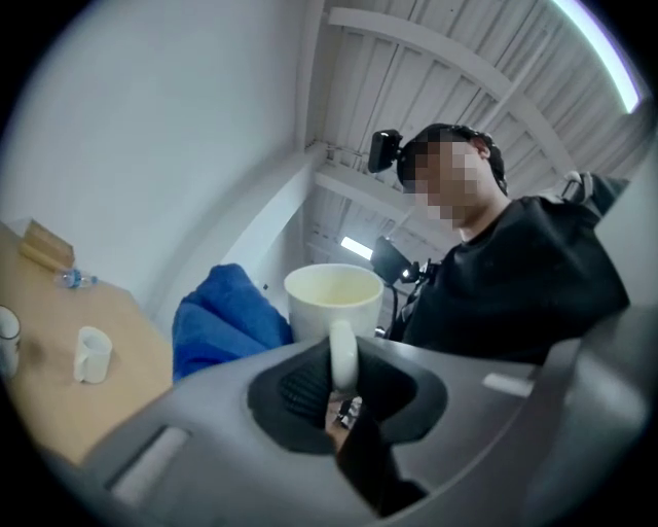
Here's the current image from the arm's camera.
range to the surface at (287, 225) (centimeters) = 228
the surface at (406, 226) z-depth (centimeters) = 196
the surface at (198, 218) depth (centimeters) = 80
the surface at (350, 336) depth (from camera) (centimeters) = 10
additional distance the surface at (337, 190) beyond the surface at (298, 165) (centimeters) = 48
